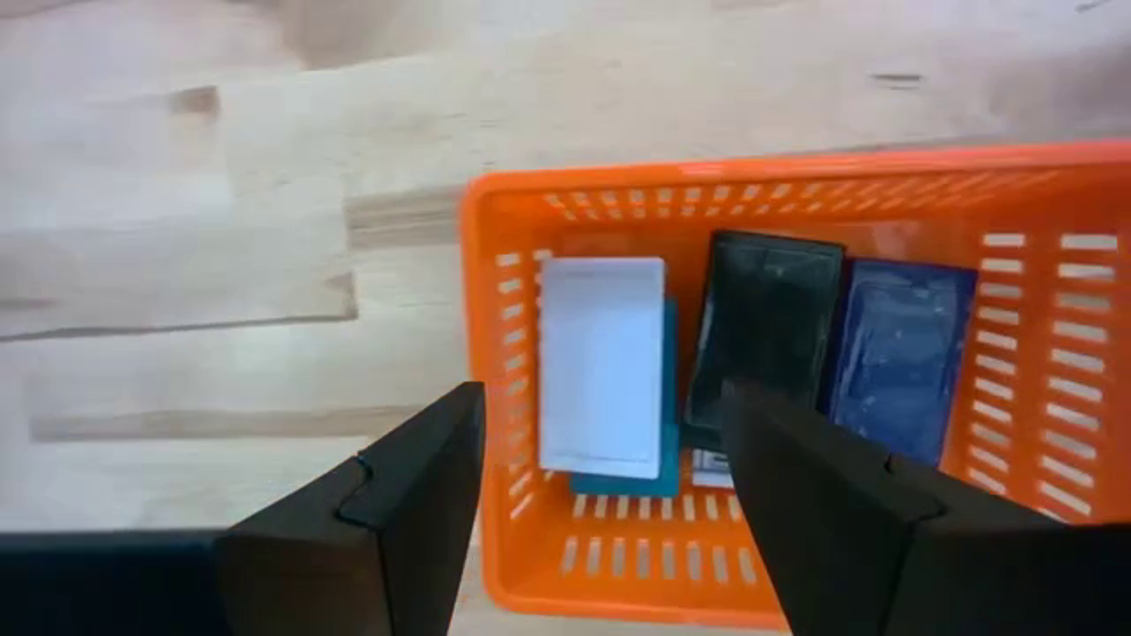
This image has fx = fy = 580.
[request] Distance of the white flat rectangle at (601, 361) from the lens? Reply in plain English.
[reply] Along the camera's viewing axis, the white flat rectangle at (601, 361) is 16.3 cm out.
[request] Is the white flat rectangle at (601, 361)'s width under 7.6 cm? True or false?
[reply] True
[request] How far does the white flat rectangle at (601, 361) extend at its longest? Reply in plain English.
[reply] Lengthwise, the white flat rectangle at (601, 361) comes in at around 6.1 cm.
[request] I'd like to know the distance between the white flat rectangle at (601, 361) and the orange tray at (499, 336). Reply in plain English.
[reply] Going straight from the white flat rectangle at (601, 361) to the orange tray at (499, 336) covers 3.1 cm.
